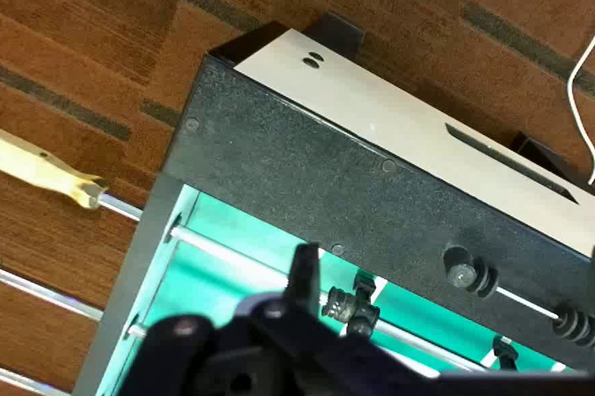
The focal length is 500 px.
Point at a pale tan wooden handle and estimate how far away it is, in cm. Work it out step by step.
Location: (1, 149)
Edges: (30, 183), (45, 150)
Apparent size = √((45 − 30)² + (183 − 150)²) = 36 px
Physical size ≈ 3.5 cm
Depth = focal length × physical size / apparent size = 500 × 3.5 / 36 = 48.6 cm
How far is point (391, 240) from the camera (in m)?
0.491
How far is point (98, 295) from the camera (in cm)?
188.6
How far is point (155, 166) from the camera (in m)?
1.568
